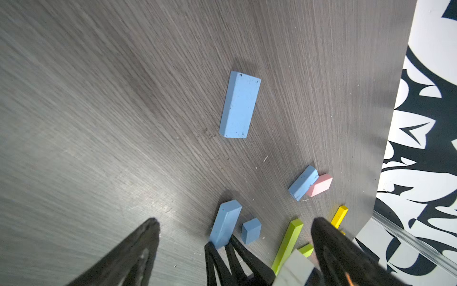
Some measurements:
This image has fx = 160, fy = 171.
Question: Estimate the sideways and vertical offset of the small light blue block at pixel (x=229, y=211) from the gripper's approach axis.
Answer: Left 0.4 cm / down 7.5 cm.

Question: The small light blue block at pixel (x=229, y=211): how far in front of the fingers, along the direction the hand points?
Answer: 7.3 cm.

